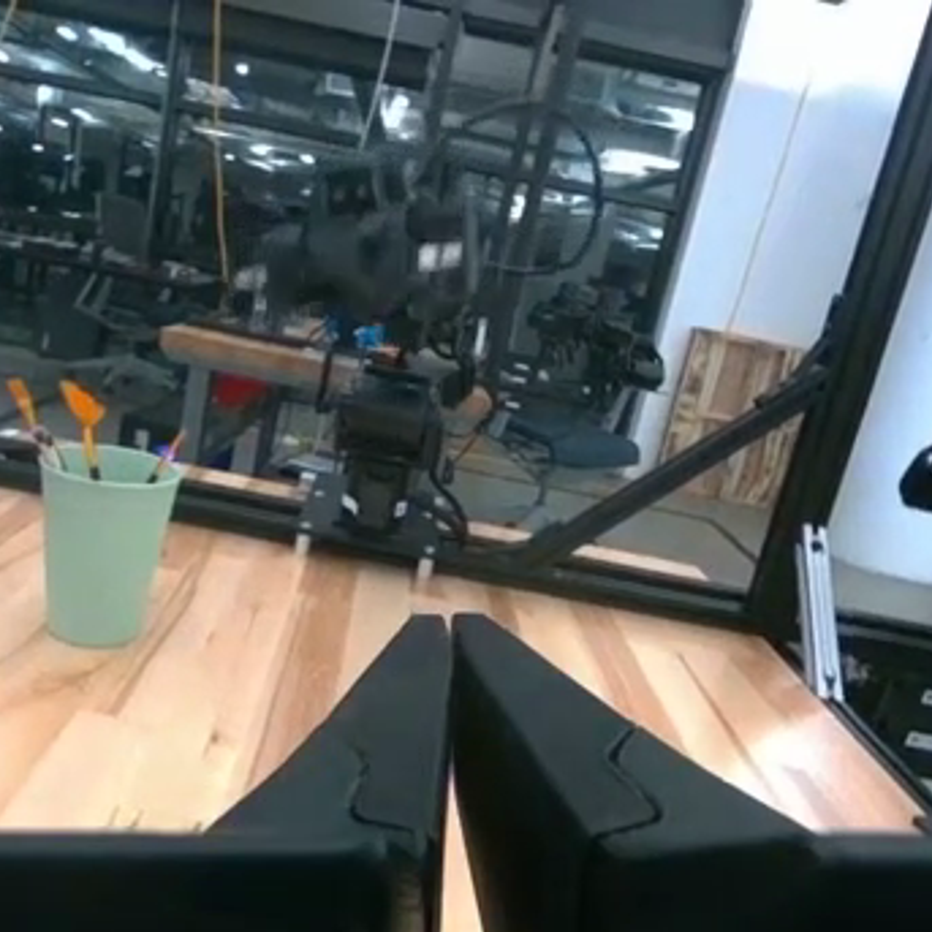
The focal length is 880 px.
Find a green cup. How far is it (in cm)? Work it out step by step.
Position in the image: (107, 514)
Edges: (110, 446), (110, 645)
Apparent size = 645 - 446 = 199 px
Actual size ≈ 12.2 cm
Distance from the camera = focal length × actual size / apparent size = 880 × 12.2 / 199 = 53.9 cm
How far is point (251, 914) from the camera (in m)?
0.034
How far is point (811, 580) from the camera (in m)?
0.726
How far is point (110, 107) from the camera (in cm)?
392.0
